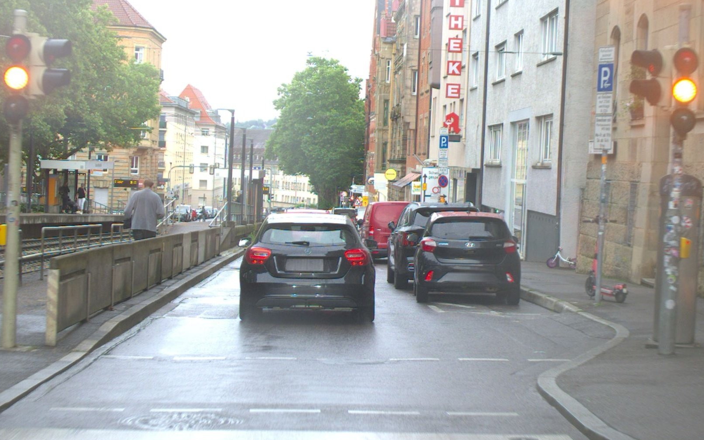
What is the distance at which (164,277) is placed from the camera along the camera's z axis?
23.6 metres

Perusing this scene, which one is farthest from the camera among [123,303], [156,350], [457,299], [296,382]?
[457,299]

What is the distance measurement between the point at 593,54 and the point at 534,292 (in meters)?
12.2

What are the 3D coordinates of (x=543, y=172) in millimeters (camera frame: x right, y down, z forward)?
(5431, -1326, 42304)

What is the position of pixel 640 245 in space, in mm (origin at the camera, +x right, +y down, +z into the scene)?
(5563, 491, 28855)

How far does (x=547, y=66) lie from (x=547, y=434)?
112 feet

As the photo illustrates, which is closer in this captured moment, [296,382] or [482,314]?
[296,382]

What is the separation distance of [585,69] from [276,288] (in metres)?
19.7

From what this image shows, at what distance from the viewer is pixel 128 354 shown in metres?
13.9

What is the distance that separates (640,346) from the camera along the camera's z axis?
48.7ft

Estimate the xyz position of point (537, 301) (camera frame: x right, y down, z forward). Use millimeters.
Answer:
(2950, 1283, 23811)

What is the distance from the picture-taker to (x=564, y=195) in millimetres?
38666

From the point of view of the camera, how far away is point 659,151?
27913mm

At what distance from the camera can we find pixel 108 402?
10261 millimetres

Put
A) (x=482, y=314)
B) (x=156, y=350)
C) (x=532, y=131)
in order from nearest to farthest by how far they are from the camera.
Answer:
(x=156, y=350) < (x=482, y=314) < (x=532, y=131)

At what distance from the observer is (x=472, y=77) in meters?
61.3

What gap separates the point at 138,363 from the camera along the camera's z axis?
13157 mm

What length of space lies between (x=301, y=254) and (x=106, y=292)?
8.62 ft

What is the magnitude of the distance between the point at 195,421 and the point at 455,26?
198 feet

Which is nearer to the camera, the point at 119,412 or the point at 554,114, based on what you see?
the point at 119,412

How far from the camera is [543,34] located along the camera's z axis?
43.6 meters

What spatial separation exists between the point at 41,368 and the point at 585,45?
2622cm

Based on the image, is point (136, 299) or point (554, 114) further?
point (554, 114)
